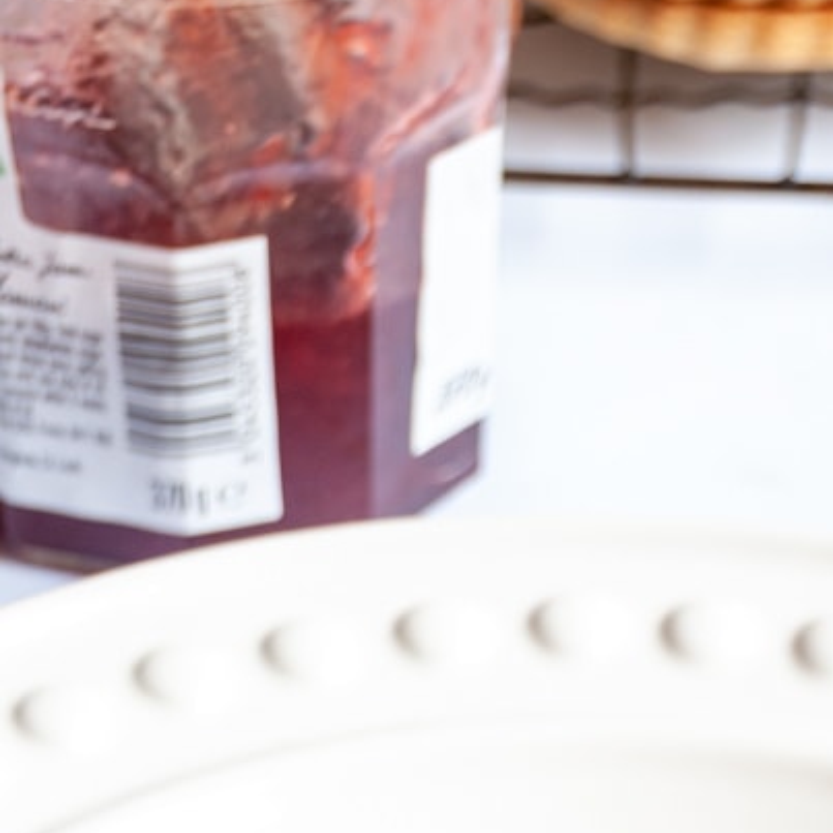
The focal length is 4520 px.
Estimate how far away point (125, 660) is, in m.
0.45
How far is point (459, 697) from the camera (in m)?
0.46
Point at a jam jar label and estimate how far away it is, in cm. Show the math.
Position in the image: (457, 292)
Edge pixels: (441, 443), (472, 135)
Span in the image = √((472 - 441)² + (443 - 135)²) = 310 px
Actual span ≈ 3.4 cm
Distance = focal length × actual span / span in the image = 4520 × 3.4 / 310 = 49.6 cm
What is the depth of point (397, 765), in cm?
45.3
